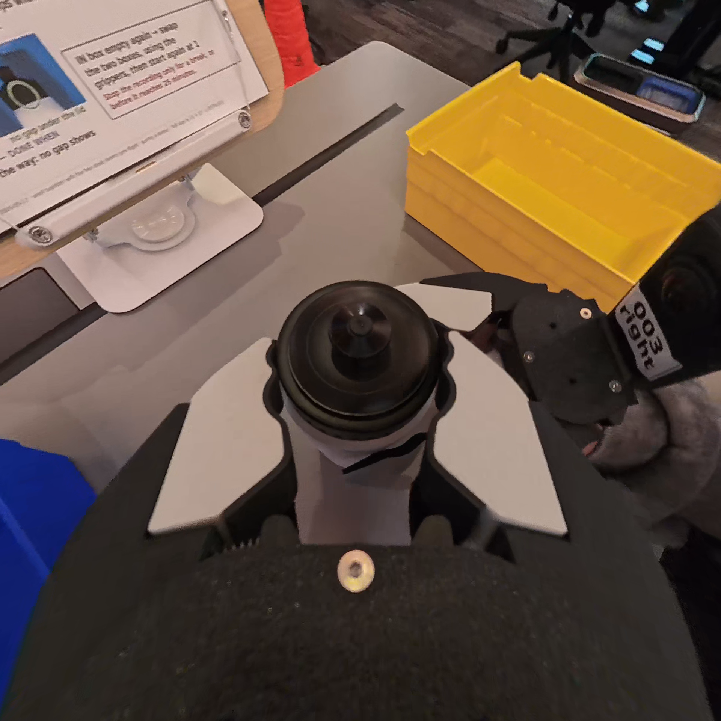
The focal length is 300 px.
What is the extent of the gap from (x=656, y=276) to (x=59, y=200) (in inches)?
14.56

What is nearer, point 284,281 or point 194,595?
point 194,595

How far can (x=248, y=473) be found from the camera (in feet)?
0.23

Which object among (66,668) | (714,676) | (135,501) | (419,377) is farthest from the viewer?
(714,676)

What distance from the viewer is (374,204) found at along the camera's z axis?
16.63 inches

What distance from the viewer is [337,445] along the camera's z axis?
128 mm

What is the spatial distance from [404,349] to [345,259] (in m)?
0.30

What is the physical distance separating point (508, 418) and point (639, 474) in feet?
0.67

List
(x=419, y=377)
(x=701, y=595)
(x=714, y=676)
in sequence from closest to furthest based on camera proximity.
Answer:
(x=419, y=377) < (x=714, y=676) < (x=701, y=595)

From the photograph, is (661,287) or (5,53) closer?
(661,287)

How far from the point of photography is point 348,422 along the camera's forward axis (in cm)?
10.9

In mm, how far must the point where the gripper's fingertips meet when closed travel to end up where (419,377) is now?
42

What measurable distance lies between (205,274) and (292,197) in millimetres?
164

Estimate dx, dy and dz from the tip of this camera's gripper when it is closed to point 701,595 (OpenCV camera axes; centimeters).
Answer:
(32.6, 23.3, 14.5)

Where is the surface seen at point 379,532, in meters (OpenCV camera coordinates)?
(0.017, 0.155, 0.273)

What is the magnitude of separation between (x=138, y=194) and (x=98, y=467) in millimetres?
250

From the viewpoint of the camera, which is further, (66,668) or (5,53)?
(5,53)

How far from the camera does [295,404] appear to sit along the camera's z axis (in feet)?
0.36

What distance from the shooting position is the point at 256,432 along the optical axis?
7.9cm

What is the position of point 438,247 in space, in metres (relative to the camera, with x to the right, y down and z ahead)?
(0.103, -0.148, 0.397)

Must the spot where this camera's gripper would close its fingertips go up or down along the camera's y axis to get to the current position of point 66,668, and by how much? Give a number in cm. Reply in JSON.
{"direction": "down", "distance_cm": 5.3}

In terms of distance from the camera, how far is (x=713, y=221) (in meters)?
0.09

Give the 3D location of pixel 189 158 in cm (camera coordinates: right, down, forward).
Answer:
(-14.6, -17.2, 25.8)

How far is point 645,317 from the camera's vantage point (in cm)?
13.1

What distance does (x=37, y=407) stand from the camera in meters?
0.30

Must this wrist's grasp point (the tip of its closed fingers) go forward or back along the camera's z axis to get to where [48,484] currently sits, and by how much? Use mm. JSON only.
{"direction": "forward", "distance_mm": 88}

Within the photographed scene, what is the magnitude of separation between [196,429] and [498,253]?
35.9cm
